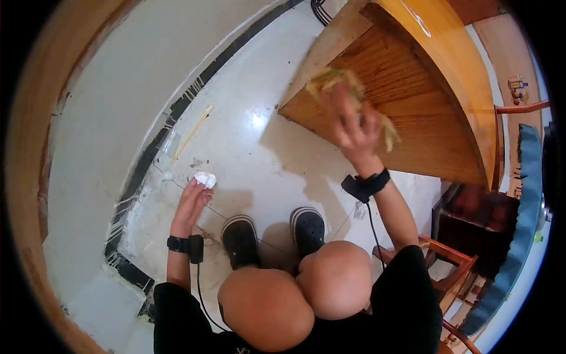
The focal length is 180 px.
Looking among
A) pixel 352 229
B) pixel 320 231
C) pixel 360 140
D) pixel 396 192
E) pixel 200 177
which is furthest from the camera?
pixel 352 229

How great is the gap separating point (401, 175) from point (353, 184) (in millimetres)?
616

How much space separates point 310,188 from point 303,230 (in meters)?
0.141

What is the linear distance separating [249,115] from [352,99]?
0.378 meters

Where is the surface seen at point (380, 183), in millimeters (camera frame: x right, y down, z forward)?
(193, 30, 312)

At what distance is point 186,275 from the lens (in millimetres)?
344

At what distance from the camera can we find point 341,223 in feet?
2.119

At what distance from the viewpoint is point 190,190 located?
0.392 meters

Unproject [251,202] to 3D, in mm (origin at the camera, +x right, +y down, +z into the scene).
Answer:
(-95, 108, 565)

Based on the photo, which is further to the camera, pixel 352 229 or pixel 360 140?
pixel 352 229

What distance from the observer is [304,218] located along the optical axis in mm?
555

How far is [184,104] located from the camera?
0.470m

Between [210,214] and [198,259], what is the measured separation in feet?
0.651

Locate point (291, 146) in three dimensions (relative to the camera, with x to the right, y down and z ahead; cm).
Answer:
(3.3, -7.0, 58.4)

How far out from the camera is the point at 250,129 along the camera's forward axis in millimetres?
542

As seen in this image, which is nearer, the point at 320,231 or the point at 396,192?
the point at 396,192

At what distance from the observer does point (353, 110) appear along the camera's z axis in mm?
227

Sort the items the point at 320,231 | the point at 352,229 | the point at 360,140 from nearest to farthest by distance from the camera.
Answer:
the point at 360,140 < the point at 320,231 < the point at 352,229

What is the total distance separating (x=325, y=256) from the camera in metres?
0.212

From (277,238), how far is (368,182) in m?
0.369

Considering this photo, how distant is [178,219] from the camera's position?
0.366m

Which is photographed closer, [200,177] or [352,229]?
[200,177]

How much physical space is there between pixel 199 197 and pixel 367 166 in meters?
0.392
